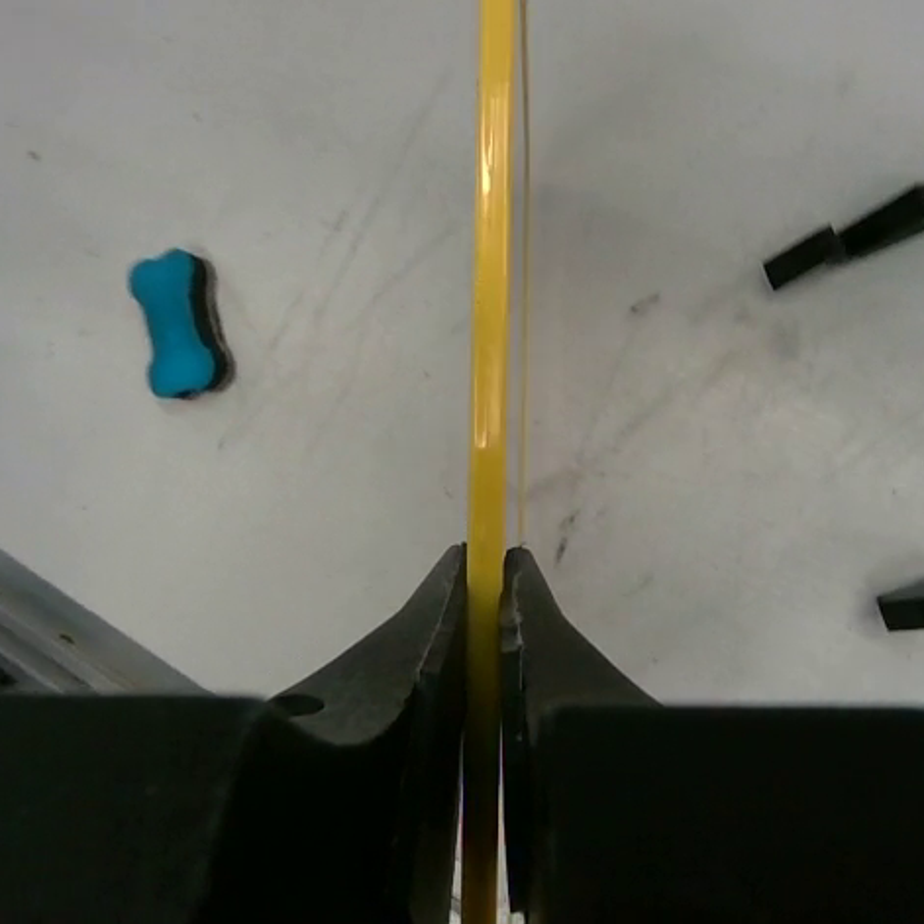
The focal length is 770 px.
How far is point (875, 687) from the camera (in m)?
0.322
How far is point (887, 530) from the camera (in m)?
0.321
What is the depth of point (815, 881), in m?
0.031
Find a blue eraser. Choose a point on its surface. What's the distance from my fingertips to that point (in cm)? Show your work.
Where the fingertips would meet: at (489, 568), depth: about 14.9 cm
Blue eraser: at (171, 285), depth: about 37.9 cm
Ahead = object depth - fingertip depth = 37.9 - 14.9 = 23.0 cm
Right of the fingertips: about -16.8 cm
Down from the fingertips: about -11.4 cm
Total distance = sqrt(ahead^2 + right^2 + down^2) = sqrt(23.0^2 + (-16.8)^2 + (-11.4)^2) = 30.7 cm
